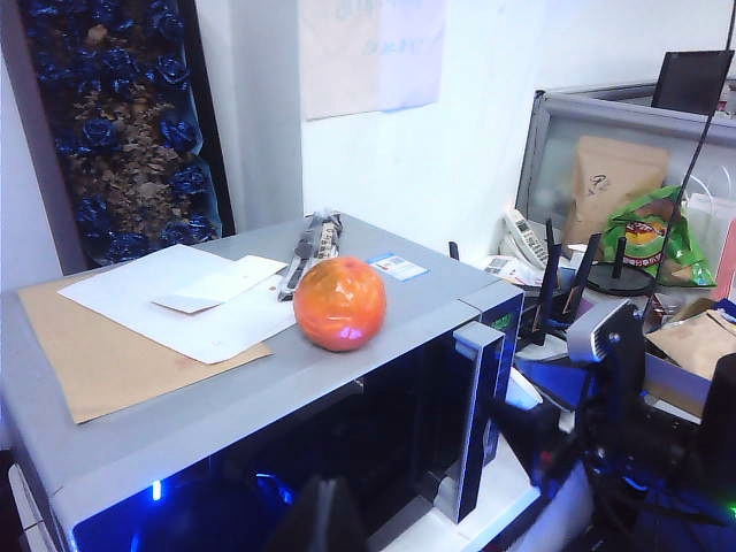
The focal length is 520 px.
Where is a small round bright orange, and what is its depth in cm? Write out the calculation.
Position in the image: (339, 304)
Edges: (307, 338), (374, 270)
Span in pixels = sqrt((374 - 307)^2 + (338 - 270)^2) = 95 px
Actual span: about 7.8 cm
Depth = focal length * actual span / span in pixels = 520 * 7.8 / 95 = 42.7 cm
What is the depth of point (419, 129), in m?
0.929
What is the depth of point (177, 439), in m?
0.339
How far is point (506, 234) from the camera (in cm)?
121.1
